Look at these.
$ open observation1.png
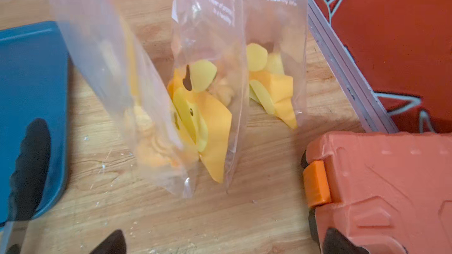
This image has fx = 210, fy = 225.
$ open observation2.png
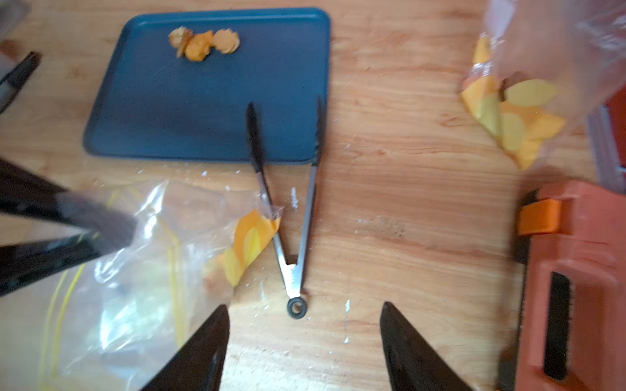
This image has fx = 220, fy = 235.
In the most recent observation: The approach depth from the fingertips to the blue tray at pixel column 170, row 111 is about 30.3 cm.
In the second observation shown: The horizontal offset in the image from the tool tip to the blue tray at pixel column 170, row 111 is 22.2 cm left.
